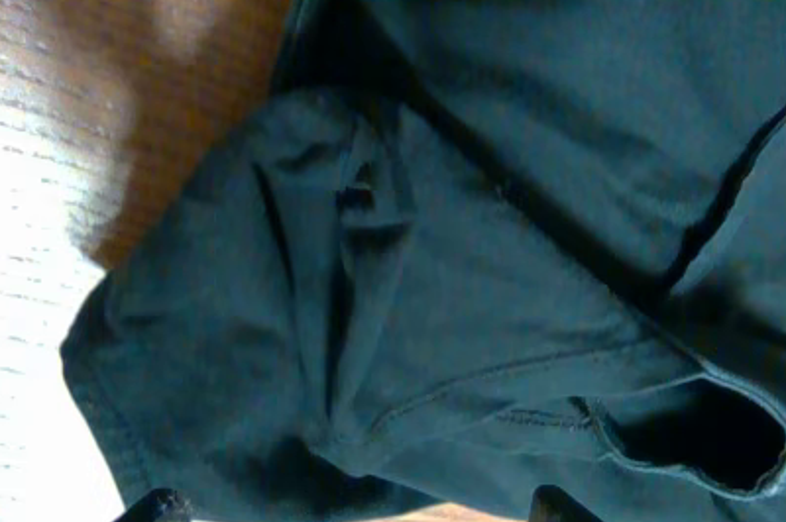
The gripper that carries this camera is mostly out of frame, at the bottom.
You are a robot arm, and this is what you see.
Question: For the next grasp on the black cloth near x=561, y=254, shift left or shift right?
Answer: right

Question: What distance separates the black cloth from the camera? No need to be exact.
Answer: 16 cm

